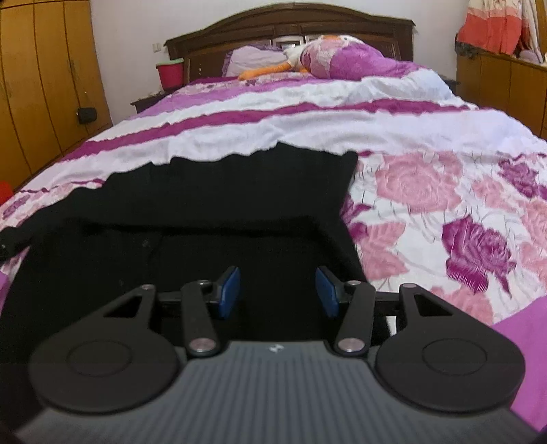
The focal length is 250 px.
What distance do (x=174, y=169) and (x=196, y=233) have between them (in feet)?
0.581

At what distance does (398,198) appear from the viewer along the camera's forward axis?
254 millimetres

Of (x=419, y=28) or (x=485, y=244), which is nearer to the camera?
(x=485, y=244)

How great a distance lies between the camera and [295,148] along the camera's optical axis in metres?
0.370

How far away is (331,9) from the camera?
151.6cm

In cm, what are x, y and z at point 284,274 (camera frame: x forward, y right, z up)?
(19.1, 0.5, -4.8)

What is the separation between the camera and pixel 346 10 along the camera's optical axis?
149.8cm

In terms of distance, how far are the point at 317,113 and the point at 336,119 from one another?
0.126 feet

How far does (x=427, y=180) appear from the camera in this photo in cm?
27.6

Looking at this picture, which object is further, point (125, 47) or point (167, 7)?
point (125, 47)

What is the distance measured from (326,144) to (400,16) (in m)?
2.099

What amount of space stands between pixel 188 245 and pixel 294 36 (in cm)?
205.9

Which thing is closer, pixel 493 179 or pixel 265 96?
pixel 493 179

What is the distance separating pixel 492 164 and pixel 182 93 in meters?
1.621

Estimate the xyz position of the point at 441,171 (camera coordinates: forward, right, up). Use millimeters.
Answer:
(290, 222, 55)

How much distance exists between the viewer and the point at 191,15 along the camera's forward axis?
5.350 feet

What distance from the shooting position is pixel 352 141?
37.6 centimetres

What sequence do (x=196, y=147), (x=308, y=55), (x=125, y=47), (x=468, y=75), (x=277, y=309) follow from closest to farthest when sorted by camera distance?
(x=277, y=309), (x=196, y=147), (x=308, y=55), (x=468, y=75), (x=125, y=47)

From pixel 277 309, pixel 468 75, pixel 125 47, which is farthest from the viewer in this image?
pixel 125 47

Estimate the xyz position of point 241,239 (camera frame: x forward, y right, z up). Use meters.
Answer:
(0.227, -0.033, -0.025)

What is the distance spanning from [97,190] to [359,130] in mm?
472

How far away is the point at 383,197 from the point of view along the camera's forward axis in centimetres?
25.9

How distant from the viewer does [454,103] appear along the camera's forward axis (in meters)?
0.622
